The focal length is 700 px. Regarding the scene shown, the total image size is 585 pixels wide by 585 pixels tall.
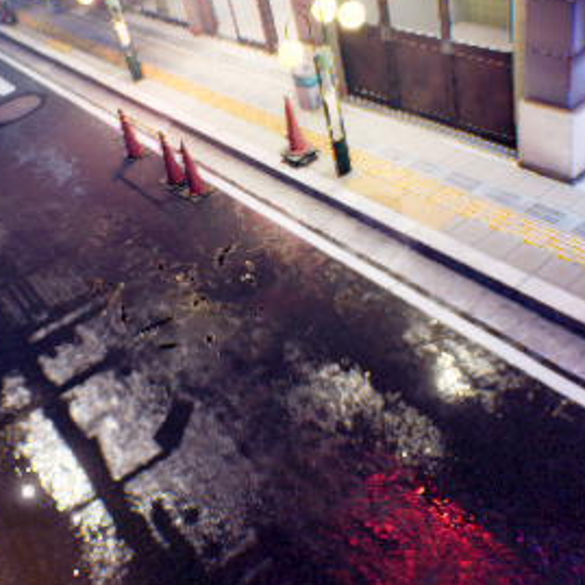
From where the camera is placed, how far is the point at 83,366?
7.44 m

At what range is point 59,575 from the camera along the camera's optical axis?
571 centimetres

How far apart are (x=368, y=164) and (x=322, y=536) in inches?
193

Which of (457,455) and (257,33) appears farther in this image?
(257,33)

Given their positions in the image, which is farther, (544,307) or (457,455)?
(544,307)

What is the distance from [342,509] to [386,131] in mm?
5472

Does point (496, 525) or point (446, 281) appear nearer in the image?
point (496, 525)

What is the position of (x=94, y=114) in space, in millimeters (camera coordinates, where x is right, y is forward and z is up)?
(-3728, 12498, 3372)

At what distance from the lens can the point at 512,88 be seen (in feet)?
25.8

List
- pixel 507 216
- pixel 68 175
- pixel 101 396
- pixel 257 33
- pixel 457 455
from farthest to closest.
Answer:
pixel 257 33, pixel 68 175, pixel 507 216, pixel 101 396, pixel 457 455

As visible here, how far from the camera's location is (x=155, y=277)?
837cm

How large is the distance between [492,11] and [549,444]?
25.9 ft

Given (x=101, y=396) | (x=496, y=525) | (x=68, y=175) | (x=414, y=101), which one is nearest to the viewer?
(x=496, y=525)

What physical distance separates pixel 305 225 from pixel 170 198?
2234mm

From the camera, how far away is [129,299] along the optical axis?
8149 mm

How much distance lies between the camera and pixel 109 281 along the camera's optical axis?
8.48 m

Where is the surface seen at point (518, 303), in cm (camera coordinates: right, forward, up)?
(213, 685, -6)

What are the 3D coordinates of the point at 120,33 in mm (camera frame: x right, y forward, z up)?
(-3148, 12028, 4743)

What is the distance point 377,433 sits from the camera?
6.12 metres

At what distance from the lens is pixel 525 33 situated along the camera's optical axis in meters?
7.07

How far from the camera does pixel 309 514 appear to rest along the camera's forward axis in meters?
5.69

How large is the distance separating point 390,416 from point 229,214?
3902 millimetres

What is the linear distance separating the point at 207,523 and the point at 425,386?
2.20m
